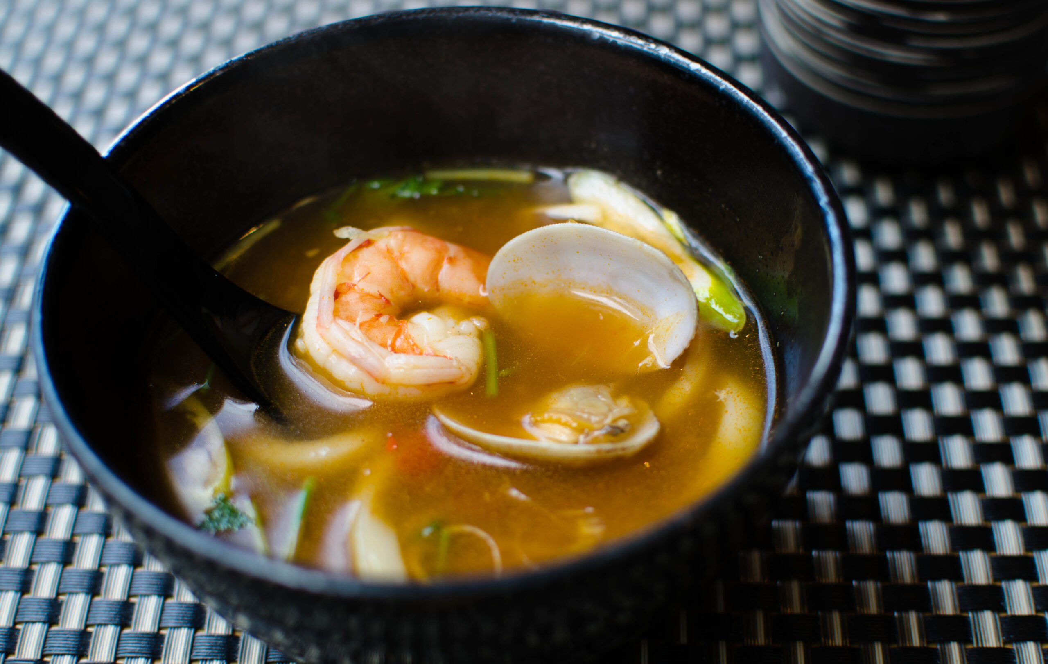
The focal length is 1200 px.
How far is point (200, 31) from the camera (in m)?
0.323
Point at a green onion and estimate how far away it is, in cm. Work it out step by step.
Location: (483, 174)
Endpoints: (425, 172), (534, 176)
Size in the image = √((534 - 425)² + (176 - 172)²) = 109 px
True size ≈ 2.3 cm
Depth = focal length · true size / size in the image = 1200 · 2.3 / 109 = 25.3 cm
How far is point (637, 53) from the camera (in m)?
0.221
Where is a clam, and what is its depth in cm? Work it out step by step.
Location: (569, 427)
Endpoints: (450, 431), (657, 421)
Size in the image = √((657 - 450)² + (431 - 421)²) = 207 px
True size ≈ 3.6 cm
Depth = focal length · true size / size in the image = 1200 · 3.6 / 207 = 20.9 cm
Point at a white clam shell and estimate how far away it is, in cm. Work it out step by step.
Location: (554, 449)
Endpoints: (433, 413), (651, 440)
Size in the image = √((651 - 433)² + (440 - 413)²) = 220 px
True size ≈ 3.7 cm
Depth = focal length · true size / size in the image = 1200 · 3.7 / 220 = 20.2 cm
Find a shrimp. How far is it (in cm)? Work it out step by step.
Location: (377, 304)
Endpoints: (302, 325), (486, 302)
Size in the image = √((486 - 302)² + (325 - 302)²) = 185 px
True size ≈ 3.4 cm
Depth = focal length · true size / size in the image = 1200 · 3.4 / 185 = 22.1 cm
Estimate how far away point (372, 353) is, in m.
0.213
